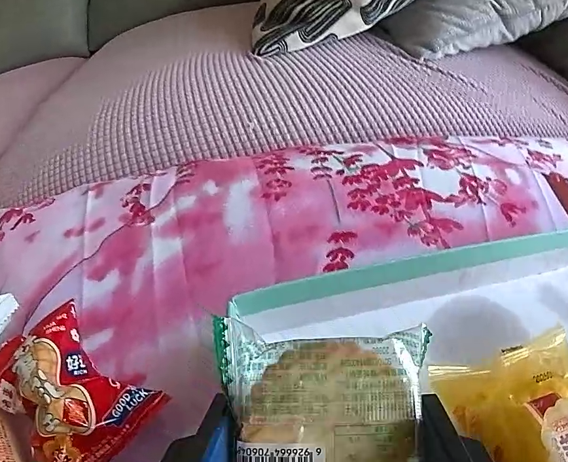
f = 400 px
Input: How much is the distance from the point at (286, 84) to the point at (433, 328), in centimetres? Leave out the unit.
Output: 26.9
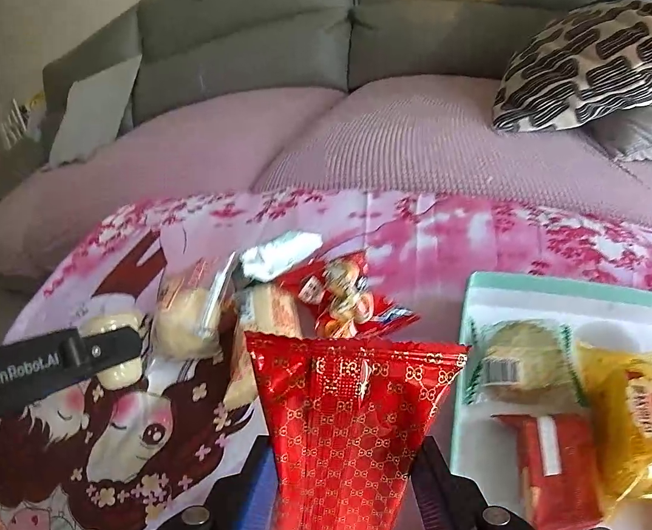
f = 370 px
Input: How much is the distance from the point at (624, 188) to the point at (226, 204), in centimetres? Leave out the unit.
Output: 49.1
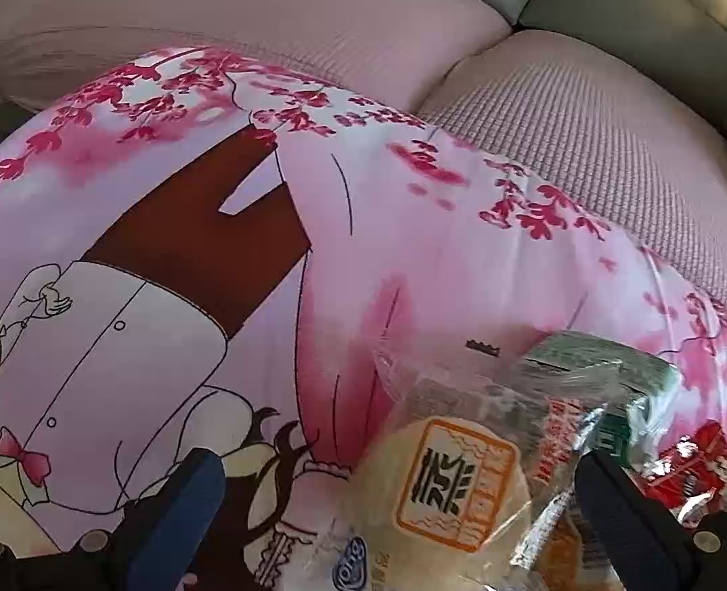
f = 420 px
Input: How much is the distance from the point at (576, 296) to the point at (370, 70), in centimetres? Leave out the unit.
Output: 27.3
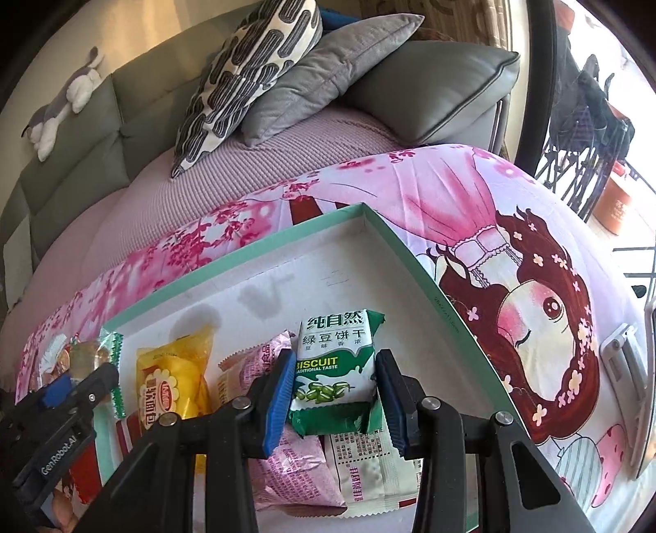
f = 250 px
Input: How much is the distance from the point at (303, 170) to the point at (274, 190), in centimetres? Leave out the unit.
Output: 6.4
